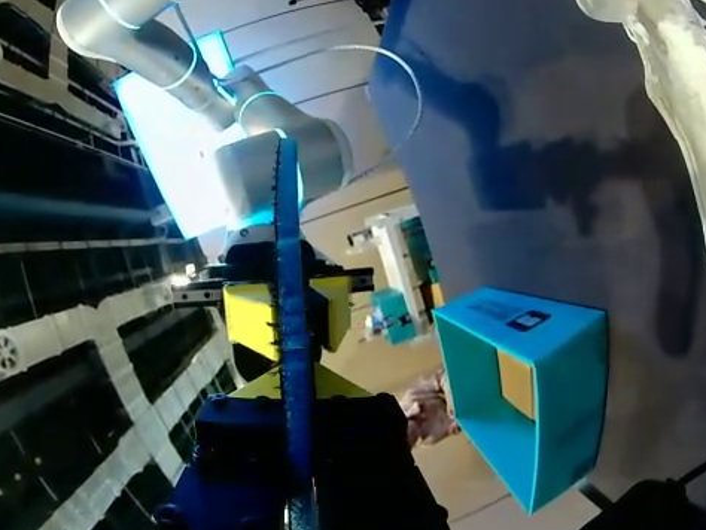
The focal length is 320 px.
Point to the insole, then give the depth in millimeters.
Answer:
(294,328), 76 millimeters

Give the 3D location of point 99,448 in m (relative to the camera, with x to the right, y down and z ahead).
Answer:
(-3.109, 2.515, 2.545)

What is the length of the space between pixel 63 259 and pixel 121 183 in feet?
6.430

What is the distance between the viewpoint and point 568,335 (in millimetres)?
315

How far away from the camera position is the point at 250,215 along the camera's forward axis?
1.045 feet

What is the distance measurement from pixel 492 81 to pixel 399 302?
1.564 m

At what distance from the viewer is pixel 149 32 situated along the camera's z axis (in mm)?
283

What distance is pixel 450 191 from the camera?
26.93 inches

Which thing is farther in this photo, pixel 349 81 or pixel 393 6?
pixel 349 81

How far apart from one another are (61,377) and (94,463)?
121.8 centimetres

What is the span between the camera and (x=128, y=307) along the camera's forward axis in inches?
156.25

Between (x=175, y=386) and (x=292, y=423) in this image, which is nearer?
(x=292, y=423)

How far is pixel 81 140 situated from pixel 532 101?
5734mm

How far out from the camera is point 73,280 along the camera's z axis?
9.885 ft

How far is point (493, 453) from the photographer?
50.7 cm

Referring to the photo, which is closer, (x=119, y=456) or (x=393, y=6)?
(x=393, y=6)

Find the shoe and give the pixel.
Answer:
(679, 103)

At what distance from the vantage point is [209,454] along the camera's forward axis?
0.064 metres

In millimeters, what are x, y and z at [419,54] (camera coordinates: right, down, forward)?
(151, -418, 525)
